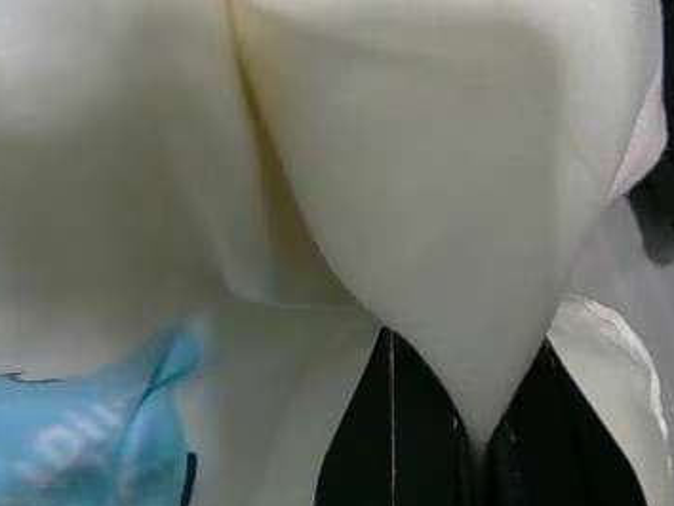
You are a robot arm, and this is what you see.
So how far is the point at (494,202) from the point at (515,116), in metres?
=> 0.008 m.
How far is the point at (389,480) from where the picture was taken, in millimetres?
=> 73 mm.
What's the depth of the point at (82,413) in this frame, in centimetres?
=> 12.4 cm.
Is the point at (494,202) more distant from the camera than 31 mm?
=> Yes.
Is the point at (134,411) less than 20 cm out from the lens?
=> Yes.
